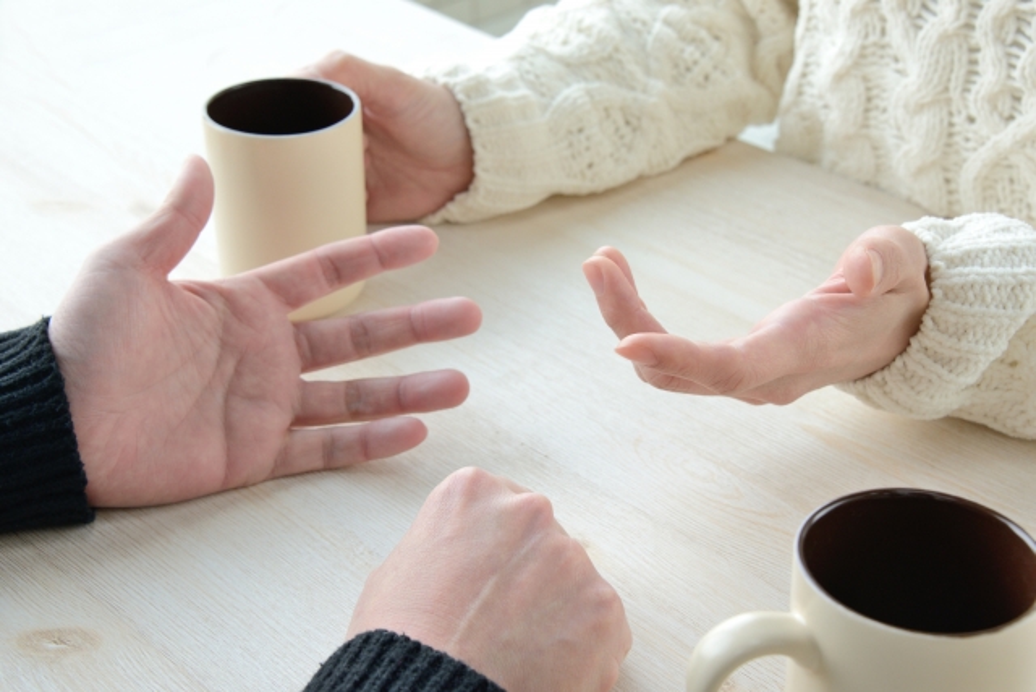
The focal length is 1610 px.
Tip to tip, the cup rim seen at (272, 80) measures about 7.8 cm.
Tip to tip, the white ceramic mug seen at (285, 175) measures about 11.8 cm.
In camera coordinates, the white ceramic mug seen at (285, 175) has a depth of 77.3 cm.
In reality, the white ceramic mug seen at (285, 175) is 7.0 cm wide.
